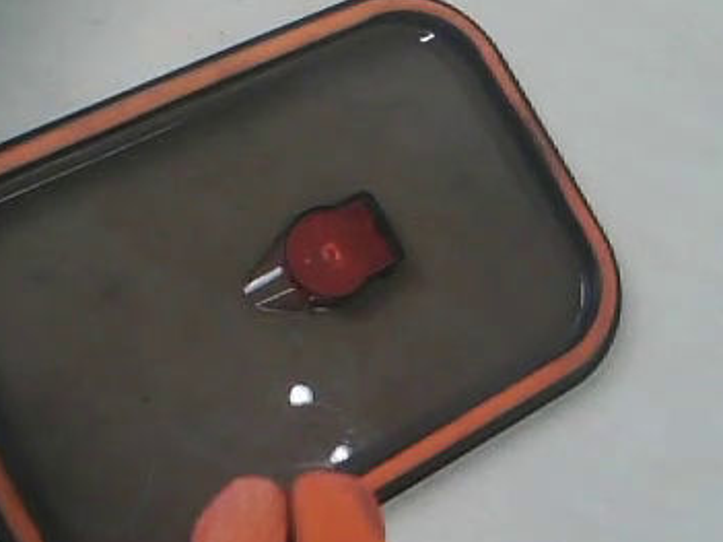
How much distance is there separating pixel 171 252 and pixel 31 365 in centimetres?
5.6

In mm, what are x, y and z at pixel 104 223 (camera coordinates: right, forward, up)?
(-82, 320, 15)

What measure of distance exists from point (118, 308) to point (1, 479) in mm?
63

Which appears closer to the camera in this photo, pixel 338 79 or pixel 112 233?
pixel 112 233

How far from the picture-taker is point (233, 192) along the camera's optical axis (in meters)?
0.335

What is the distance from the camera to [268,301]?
0.329 m

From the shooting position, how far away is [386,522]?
32.5 cm

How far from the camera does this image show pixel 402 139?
1.170 ft

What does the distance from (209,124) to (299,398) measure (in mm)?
96

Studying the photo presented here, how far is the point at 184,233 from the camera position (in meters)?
0.327

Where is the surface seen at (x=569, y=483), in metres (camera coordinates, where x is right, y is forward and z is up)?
(0.069, 0.346, -0.071)

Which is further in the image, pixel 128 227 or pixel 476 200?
pixel 476 200

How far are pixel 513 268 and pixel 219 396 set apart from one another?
0.112m

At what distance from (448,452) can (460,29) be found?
5.75 inches

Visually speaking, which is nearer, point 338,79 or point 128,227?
point 128,227

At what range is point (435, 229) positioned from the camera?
35.2cm

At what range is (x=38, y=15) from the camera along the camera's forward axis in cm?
33.3

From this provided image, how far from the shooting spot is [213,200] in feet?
1.092

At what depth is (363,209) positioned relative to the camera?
33.9 cm

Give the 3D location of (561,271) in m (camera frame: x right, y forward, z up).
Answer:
(0.069, 0.359, 0.000)

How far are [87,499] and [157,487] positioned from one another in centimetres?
2.1
